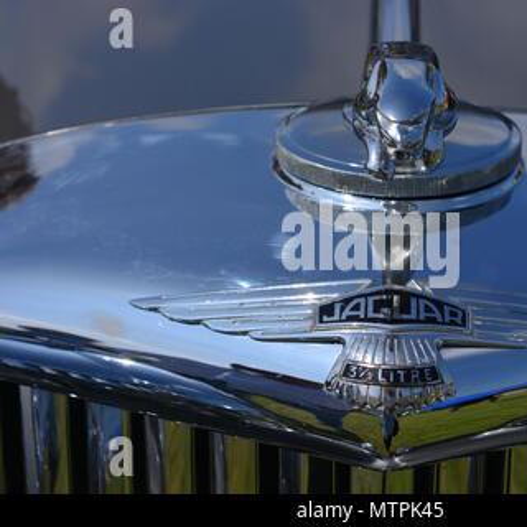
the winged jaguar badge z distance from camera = 407 mm
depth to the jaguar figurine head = 427 mm
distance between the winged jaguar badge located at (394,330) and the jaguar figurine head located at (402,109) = 65 mm
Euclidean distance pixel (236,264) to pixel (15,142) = 117 mm
